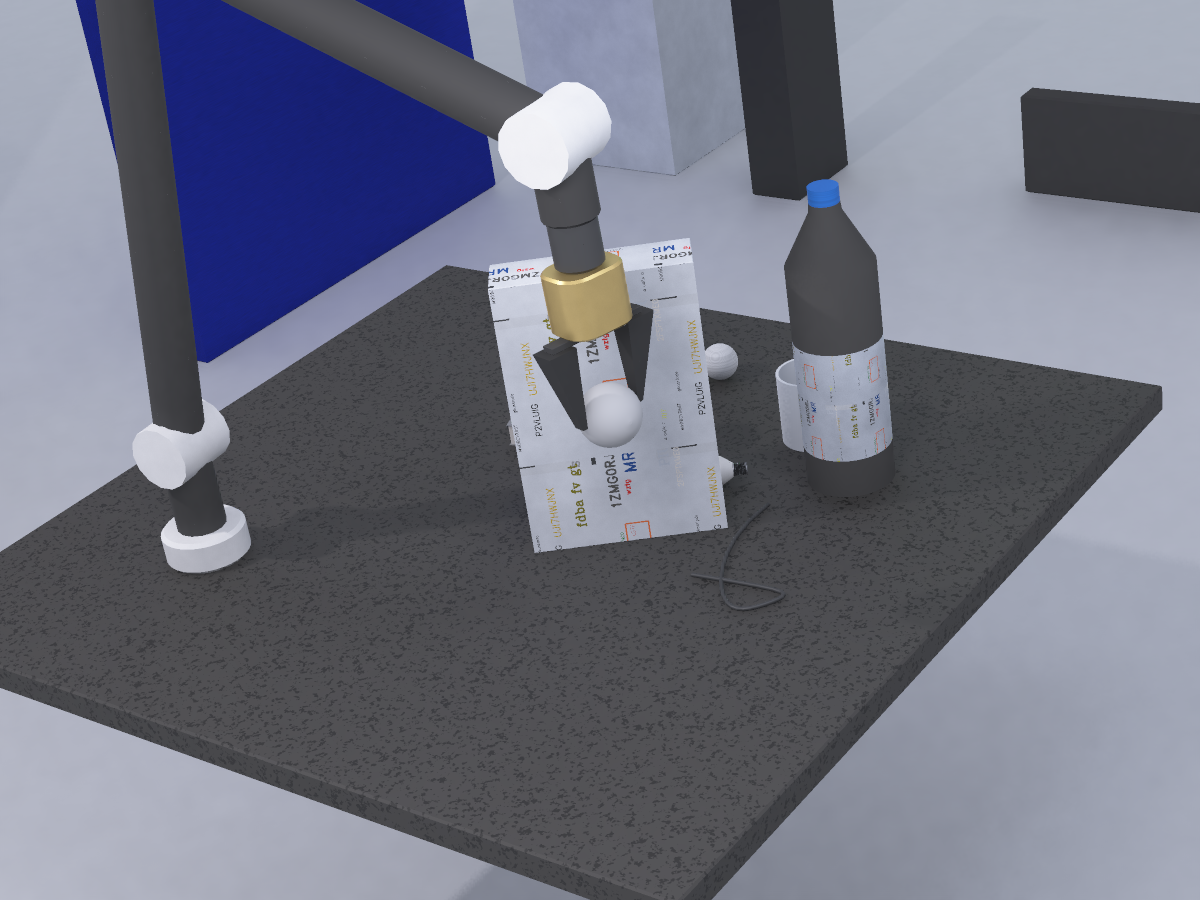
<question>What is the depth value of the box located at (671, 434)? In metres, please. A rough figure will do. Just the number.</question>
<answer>2.1</answer>
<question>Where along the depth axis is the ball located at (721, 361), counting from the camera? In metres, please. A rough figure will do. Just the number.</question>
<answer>2.5</answer>
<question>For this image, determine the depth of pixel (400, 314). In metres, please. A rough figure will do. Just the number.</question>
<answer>2.8</answer>
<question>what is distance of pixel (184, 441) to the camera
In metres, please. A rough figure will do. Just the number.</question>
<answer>2.2</answer>
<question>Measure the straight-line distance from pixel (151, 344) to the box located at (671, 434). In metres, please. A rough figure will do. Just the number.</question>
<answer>0.5</answer>
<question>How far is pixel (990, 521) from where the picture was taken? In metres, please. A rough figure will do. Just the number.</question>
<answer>2.1</answer>
